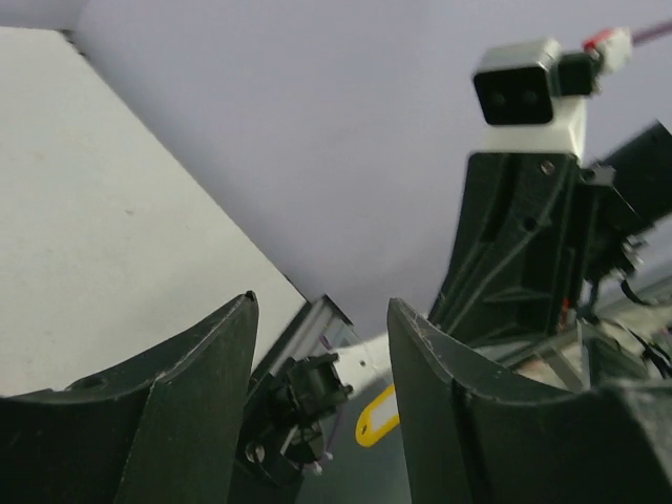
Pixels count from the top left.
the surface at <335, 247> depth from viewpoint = 0.83 m.
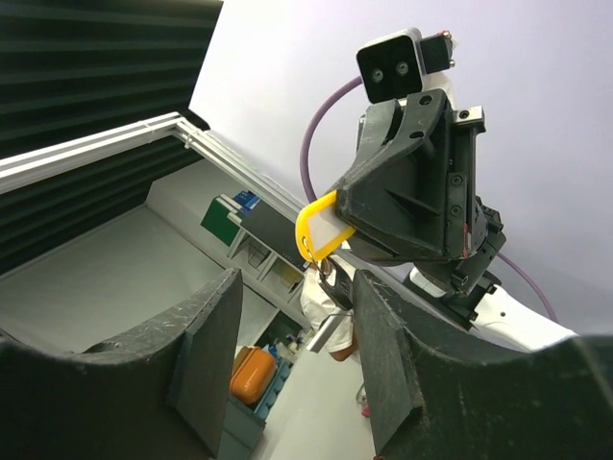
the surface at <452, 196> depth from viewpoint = 0.22 m.
